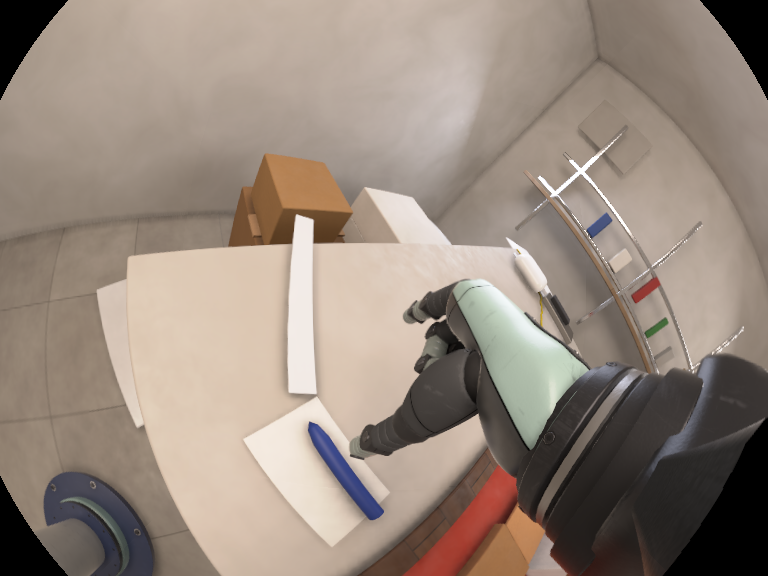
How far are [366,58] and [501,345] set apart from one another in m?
1.339

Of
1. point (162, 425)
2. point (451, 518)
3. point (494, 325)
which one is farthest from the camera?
point (451, 518)

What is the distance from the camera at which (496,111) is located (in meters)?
1.500

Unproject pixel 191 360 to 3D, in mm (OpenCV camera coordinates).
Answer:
(-238, 90, 248)

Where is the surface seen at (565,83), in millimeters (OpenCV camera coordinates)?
(1603, -1807, 1349)

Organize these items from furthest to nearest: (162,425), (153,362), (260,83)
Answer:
(260,83) > (153,362) > (162,425)

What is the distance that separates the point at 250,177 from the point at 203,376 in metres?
1.263

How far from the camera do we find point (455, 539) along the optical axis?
265mm

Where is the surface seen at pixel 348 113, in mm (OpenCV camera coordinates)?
(-185, -909, 1120)

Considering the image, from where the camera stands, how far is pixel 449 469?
0.362 m

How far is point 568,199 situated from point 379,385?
221.7cm

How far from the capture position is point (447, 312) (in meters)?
0.129

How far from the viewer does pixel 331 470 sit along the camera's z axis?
0.260 meters

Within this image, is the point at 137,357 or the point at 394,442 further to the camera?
the point at 137,357

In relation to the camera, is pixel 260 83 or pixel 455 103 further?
pixel 455 103

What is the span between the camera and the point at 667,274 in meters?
1.129

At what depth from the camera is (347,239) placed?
4.524 ft

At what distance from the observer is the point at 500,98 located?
1382mm

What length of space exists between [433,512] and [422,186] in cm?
212.2

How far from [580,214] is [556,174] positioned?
40.2 centimetres

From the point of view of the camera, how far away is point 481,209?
228.7cm

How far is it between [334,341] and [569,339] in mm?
1301
